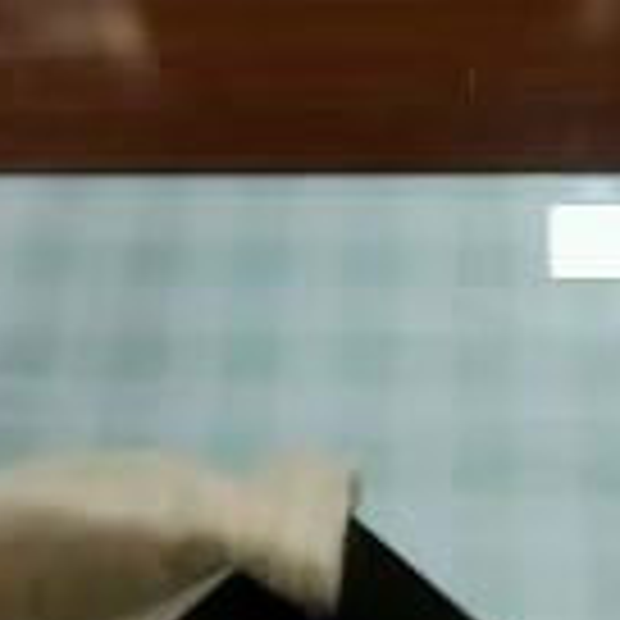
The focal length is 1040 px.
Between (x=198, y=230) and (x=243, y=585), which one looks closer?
(x=243, y=585)

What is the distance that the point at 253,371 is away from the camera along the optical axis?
0.708m

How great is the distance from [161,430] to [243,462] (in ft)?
0.200

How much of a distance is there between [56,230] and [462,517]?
370 mm

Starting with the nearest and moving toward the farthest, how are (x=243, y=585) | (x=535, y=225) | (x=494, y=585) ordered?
(x=243, y=585), (x=494, y=585), (x=535, y=225)

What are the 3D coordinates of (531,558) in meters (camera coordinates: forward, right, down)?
(0.622, 0.133, 0.149)

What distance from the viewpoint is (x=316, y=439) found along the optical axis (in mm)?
677

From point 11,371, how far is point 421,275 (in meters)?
0.293

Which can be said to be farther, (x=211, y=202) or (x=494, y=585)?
(x=211, y=202)

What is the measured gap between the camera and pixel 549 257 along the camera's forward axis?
28.96 inches

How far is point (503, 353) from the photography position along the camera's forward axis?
69.8cm

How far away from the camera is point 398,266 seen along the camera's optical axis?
2.439 ft

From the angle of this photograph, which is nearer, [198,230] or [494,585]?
[494,585]

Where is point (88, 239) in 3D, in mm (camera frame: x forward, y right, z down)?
(779, -164, -52)

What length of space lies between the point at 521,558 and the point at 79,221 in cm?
40.5

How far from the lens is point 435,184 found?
77.9 centimetres

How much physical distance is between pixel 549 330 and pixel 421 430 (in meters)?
0.114

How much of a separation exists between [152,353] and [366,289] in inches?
6.13

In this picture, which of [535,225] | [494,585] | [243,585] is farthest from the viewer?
[535,225]

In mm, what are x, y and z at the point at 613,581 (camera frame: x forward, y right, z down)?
(610, 178, 160)

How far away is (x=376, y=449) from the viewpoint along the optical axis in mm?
669

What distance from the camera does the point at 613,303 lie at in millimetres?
712

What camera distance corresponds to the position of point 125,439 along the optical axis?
68.9 cm
